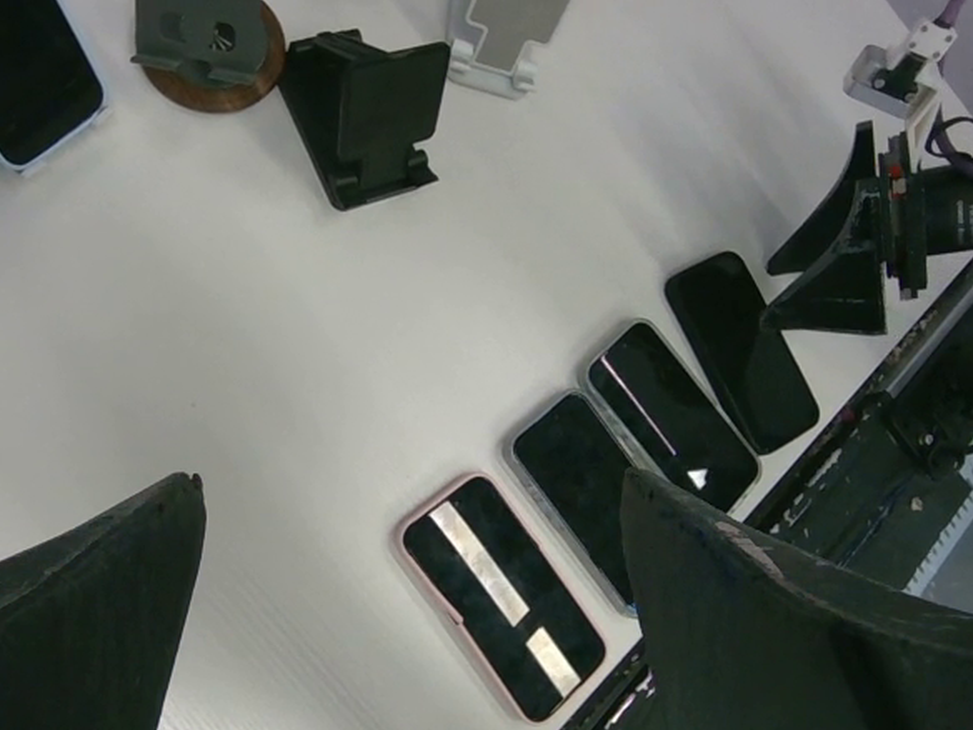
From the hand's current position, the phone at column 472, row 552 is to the right.
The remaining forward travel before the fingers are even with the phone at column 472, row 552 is 0.128 m.
